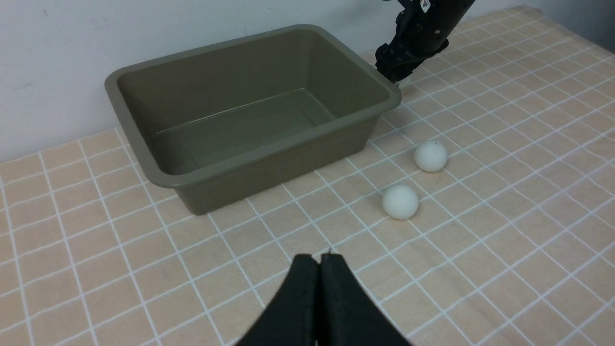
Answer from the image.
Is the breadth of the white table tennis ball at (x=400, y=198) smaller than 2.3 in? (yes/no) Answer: yes
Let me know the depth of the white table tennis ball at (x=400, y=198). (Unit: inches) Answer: 19.1
